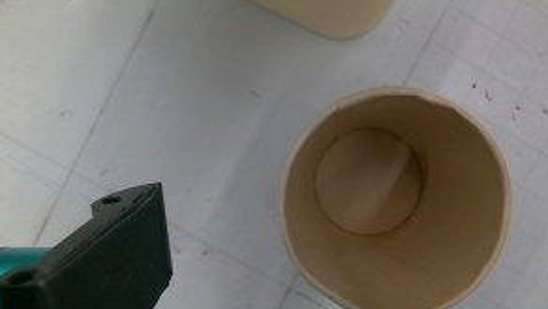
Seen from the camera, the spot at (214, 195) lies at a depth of 21.0 cm.
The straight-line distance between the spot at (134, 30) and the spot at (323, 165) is 11.5 cm.
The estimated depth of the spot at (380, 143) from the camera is 19.9 cm.
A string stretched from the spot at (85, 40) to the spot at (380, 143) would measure 15.5 cm.
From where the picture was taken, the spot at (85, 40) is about 21.7 cm away.
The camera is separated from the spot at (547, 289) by 19.2 cm.
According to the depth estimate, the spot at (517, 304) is 19.4 cm from the camera.
